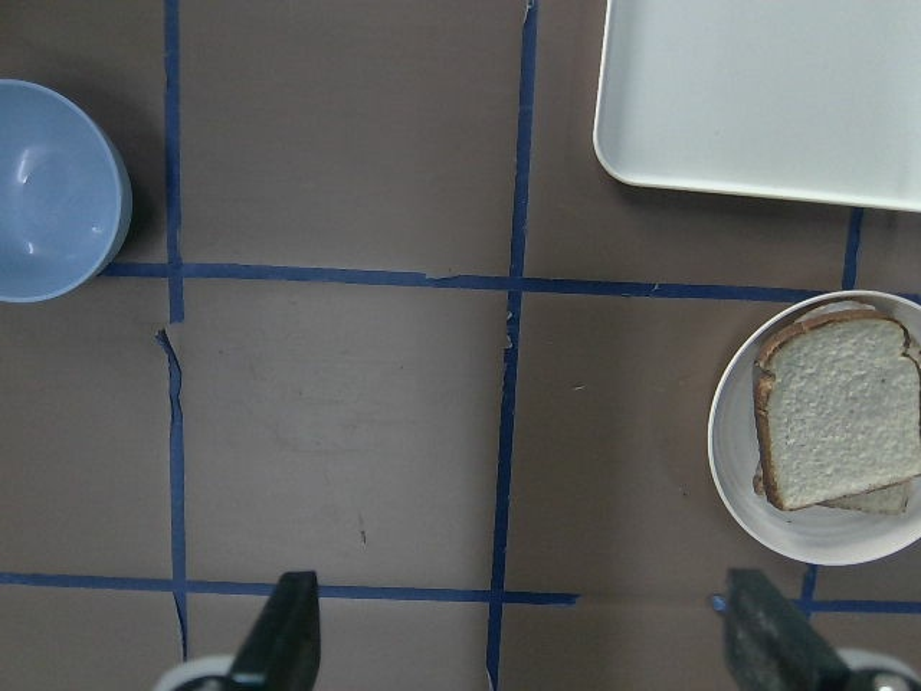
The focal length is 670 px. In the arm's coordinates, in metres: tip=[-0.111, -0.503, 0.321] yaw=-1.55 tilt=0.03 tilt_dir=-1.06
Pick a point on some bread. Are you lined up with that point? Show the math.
Bread: pixel (839, 380)
Going straight down, the gripper lands at: (472, 382)
Error right in the image ≈ 0.246 m
Error up in the image ≈ 0.001 m
Image right, in the arm's axes = (cos(yaw), sin(yaw)) = (cos(-1.55), sin(-1.55)) = (0.021, -1.000)
Image up, in the arm's axes = (-sin(yaw), cos(yaw)) = (1.000, 0.021)
Move = error right × image right + error up × image up = 0.246 × (0.021, -1.000) + 0.001 × (1.000, 0.021) = (0.006, -0.246) m
New position = tip + move = (-0.111, -0.503) + (0.006, -0.246) = (-0.105, -0.749) m
Length of the move = √(0.006² + (-0.246)²) = 0.246 m
Lined up (within 0.02 m)? 0.246 ≥ 0.02, so no
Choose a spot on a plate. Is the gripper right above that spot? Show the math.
Plate: pixel (816, 533)
Going straight down, the gripper lands at: (472, 382)
Error right in the image ≈ 0.258 m
Error up in the image ≈ -0.121 m
Image right, in the arm's axes = (cos(yaw), sin(yaw)) = (cos(-1.55), sin(-1.55)) = (0.021, -1.000)
Image up, in the arm's axes = (-sin(yaw), cos(yaw)) = (1.000, 0.021)
Move = error right × image right + error up × image up = 0.258 × (0.021, -1.000) + (-0.121) × (1.000, 0.021) = (-0.116, -0.261) m
New position = tip + move = (-0.111, -0.503) + (-0.116, -0.261) = (-0.227, -0.764) m
Length of the move = √((-0.116)² + (-0.261)²) = 0.286 m
Lined up (within 0.02 m)? 0.286 ≥ 0.02, so no
